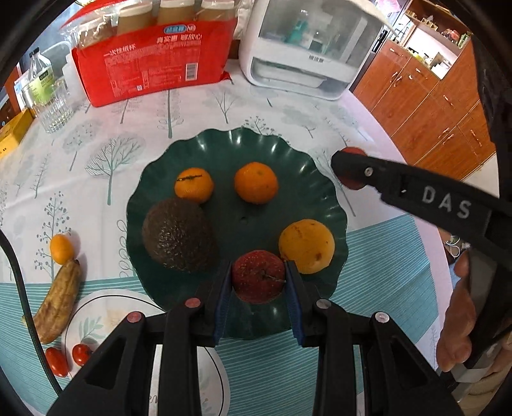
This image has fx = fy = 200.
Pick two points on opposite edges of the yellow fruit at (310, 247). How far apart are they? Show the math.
Actual size: about 5.4 cm
Edges: (285, 227), (330, 263)
Size in the image = sqrt((330 - 285)^2 + (263 - 227)^2) = 58 px
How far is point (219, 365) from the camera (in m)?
0.150
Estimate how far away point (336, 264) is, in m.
0.194
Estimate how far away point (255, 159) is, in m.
0.242
